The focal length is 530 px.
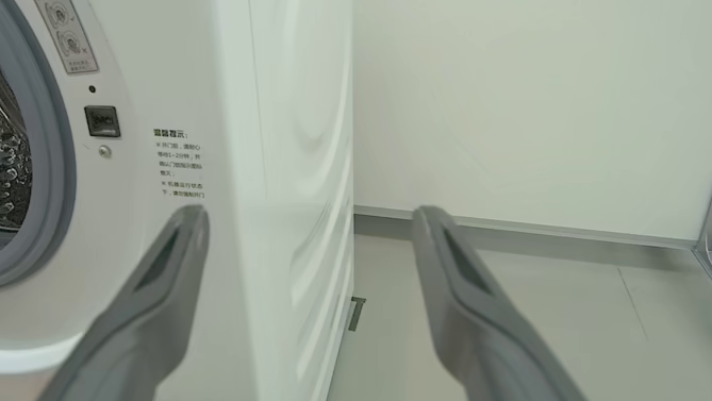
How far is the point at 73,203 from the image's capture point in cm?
35.8

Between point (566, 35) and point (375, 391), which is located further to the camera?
point (566, 35)

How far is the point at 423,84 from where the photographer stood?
0.888m

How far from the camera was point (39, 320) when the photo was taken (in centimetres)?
41.6

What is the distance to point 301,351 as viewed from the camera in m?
0.518

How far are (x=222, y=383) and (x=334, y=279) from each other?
0.322m

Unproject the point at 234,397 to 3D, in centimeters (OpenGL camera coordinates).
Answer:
(-9.5, -15.4, -39.5)

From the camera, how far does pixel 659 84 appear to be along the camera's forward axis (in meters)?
0.829

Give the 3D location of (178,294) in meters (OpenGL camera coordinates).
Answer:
(-0.029, -0.015, -0.083)

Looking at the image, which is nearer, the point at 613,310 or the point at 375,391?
the point at 375,391

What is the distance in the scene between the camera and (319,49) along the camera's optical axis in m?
0.516

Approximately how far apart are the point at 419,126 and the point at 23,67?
687 millimetres

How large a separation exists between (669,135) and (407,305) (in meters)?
0.480

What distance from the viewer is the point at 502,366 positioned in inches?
3.06

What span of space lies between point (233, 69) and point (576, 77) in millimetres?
685

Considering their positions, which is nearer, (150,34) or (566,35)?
(150,34)

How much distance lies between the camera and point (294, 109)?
0.437 m

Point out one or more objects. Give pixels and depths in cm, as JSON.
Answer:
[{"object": "plain white partition panel", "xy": [567, 4], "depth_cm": 80.1}, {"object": "large white front-loading washing machine", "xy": [290, 57], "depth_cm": 41.3}]
